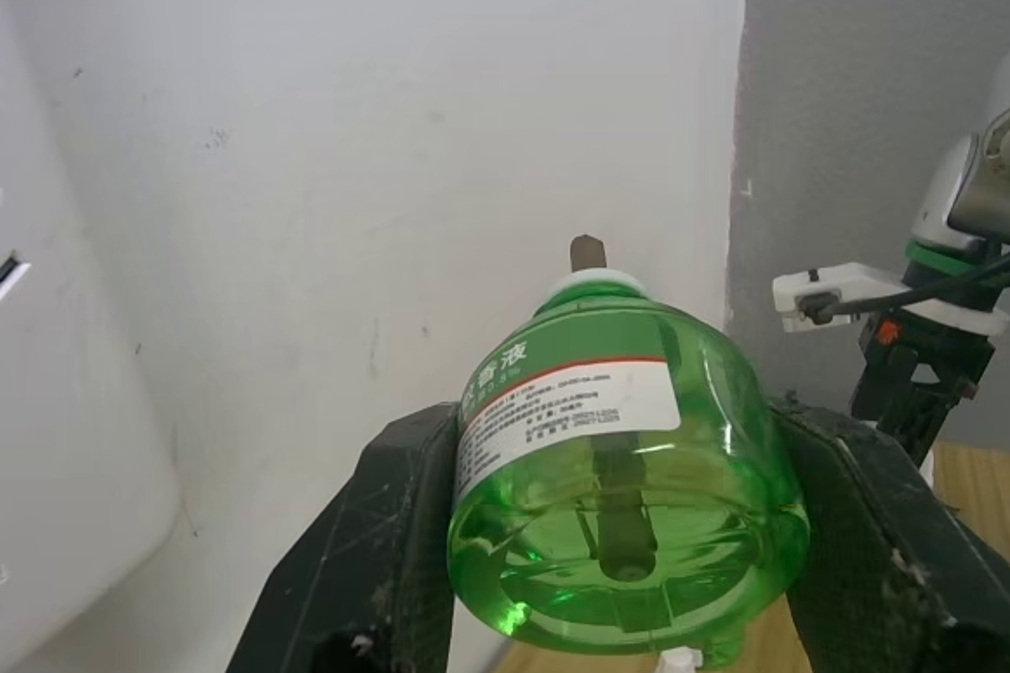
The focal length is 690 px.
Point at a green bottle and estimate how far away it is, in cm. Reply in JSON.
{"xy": [628, 520], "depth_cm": 7.3}
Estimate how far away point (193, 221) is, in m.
0.174
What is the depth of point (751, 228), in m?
0.622
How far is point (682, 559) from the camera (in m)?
0.078
